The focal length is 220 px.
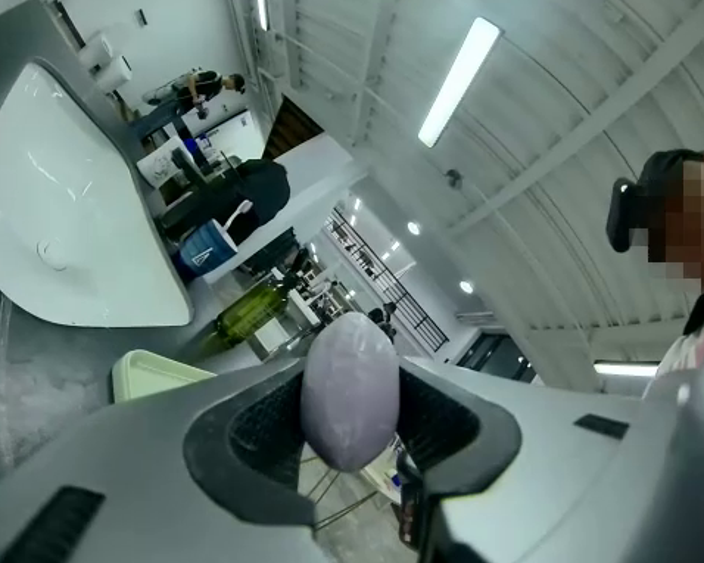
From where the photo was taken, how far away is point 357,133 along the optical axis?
8.505 ft

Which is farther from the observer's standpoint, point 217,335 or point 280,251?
point 280,251

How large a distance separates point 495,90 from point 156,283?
7.110ft

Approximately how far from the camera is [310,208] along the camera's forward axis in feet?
8.659

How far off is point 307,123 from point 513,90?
3205 mm

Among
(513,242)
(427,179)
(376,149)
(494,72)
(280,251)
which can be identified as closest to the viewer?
(494,72)

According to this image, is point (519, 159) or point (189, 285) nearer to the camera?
point (189, 285)

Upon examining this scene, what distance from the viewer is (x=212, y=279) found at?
92.24 inches

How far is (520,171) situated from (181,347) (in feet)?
7.501

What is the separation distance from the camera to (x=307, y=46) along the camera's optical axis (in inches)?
80.27

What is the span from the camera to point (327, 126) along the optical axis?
2.822 meters

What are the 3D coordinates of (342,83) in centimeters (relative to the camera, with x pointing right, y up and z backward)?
(-12.6, 259.4, -222.6)

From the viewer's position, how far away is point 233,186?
0.378 m

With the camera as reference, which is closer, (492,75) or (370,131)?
(492,75)

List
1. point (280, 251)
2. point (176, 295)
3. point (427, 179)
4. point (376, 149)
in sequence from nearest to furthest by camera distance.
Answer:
point (176, 295) < point (427, 179) < point (376, 149) < point (280, 251)

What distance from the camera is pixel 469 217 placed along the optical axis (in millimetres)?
2167

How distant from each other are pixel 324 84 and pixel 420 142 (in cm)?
180.4

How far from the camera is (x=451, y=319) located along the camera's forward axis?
620.1 cm

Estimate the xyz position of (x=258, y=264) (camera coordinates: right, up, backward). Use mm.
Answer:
(-1440, 236, -3260)

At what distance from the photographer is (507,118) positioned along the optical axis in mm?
1234

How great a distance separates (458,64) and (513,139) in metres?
0.755

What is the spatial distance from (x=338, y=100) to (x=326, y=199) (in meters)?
1.525

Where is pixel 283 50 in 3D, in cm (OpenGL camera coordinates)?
(-102.9, 334.1, -213.3)
